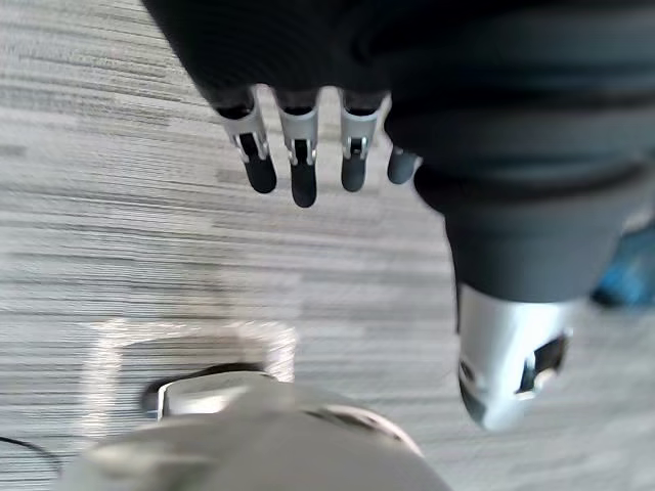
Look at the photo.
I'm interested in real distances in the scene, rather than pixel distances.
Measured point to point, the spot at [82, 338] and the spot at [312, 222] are 44 centimeters apart.
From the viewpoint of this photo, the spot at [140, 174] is 56 centimeters away.
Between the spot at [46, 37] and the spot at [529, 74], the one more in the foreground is the spot at [529, 74].
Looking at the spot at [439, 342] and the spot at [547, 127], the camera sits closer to the spot at [547, 127].
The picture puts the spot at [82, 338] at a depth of 50 centimeters.
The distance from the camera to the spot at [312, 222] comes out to 64 centimeters.
